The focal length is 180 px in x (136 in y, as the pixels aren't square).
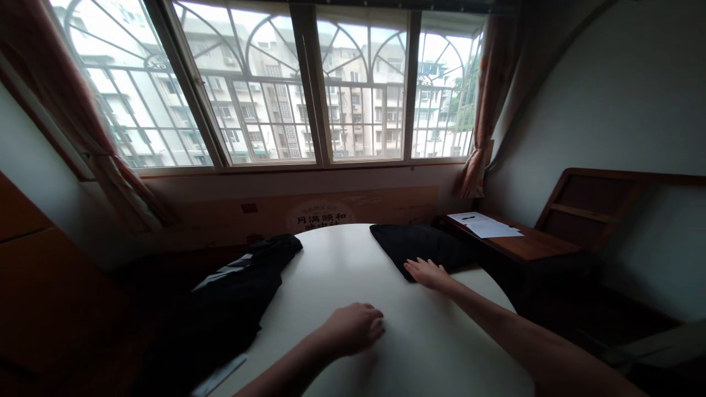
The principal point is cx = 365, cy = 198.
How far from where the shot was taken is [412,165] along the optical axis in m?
1.655

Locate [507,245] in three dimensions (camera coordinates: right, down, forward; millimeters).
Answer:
(861, 376, 1071)

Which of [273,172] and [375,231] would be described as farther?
[273,172]

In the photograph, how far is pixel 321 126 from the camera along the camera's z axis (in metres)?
1.309

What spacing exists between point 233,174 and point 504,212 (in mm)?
2235

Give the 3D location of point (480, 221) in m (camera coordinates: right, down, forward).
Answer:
(0.932, 0.244, 1.425)

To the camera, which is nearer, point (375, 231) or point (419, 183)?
point (375, 231)

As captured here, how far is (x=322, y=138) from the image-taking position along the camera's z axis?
134.2 cm

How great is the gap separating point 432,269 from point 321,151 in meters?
1.285

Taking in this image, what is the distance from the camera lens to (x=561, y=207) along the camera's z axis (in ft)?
3.906

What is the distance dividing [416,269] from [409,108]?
4.992ft

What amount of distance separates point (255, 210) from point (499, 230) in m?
1.878

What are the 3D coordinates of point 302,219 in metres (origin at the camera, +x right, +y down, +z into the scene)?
(-0.567, 0.241, 1.584)

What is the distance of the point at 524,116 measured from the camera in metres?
1.321

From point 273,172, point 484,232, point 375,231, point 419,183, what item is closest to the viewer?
point 375,231

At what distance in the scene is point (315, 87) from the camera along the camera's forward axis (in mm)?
1201

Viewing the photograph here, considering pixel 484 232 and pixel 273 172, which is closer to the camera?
pixel 484 232

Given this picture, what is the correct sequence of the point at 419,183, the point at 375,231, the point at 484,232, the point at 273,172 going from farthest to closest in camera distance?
1. the point at 419,183
2. the point at 273,172
3. the point at 484,232
4. the point at 375,231

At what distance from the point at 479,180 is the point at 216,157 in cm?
215.9

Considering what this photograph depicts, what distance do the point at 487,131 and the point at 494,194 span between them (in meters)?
0.740

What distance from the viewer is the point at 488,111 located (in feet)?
4.654

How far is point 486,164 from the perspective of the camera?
161.5cm

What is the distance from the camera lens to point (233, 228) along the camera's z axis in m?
1.436
